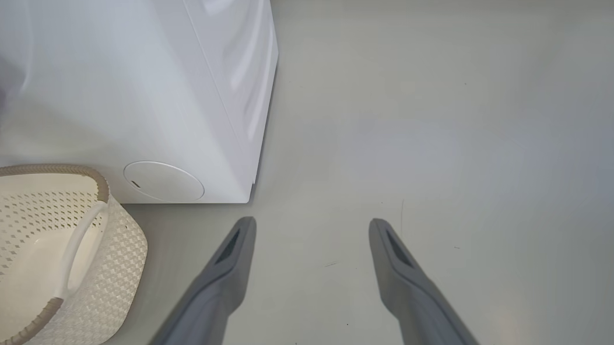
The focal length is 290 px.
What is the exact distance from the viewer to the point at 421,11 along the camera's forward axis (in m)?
0.68

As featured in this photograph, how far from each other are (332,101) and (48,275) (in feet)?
1.77

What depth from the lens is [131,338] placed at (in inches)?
13.37

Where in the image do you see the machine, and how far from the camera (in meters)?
(104, 74), 0.241 meters

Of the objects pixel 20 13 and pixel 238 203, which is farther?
pixel 238 203

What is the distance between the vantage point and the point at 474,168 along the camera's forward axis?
0.42 m

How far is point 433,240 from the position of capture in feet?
1.19

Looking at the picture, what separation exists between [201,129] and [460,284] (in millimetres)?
338

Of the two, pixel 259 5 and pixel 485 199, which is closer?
pixel 485 199

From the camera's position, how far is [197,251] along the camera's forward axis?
39.7cm

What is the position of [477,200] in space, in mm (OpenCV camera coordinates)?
(231, 38, 388)

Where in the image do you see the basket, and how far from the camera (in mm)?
(104, 273), 307 mm

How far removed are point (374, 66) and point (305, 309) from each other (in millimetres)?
468

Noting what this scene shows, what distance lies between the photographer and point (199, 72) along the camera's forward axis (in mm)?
262

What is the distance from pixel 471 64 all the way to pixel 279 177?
429 mm

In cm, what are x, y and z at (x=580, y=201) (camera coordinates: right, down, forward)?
(36.0, 3.8, 36.7)

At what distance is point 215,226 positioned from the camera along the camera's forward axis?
416 millimetres

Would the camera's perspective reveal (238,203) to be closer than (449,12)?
Yes

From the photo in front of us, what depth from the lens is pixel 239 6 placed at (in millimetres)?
363
